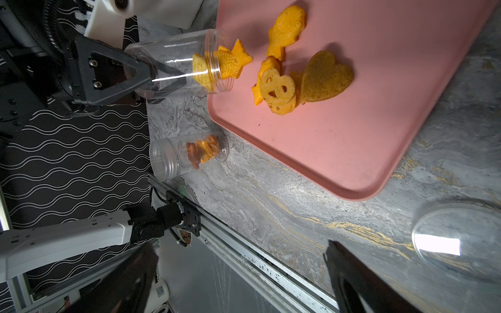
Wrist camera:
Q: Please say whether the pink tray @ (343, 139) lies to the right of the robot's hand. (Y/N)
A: Y
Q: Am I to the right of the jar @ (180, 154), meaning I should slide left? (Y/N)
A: Y
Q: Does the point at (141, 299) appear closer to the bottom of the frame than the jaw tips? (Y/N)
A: Y.
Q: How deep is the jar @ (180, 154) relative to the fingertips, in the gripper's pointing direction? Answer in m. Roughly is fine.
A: Only counting the approach direction, the jar @ (180, 154) is forward of the fingertip plane by 0.19 m.
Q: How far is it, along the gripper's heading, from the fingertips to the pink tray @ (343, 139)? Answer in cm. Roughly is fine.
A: Along the gripper's pointing direction, the pink tray @ (343, 139) lies ahead of the fingertips by 12 cm.
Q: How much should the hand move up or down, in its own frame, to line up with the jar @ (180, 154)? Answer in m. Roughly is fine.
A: The TCP, moving up or down in the gripper frame to center on the jar @ (180, 154), needs to go 0.04 m down.
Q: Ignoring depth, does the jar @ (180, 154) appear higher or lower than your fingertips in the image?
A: The jar @ (180, 154) is higher in the image.
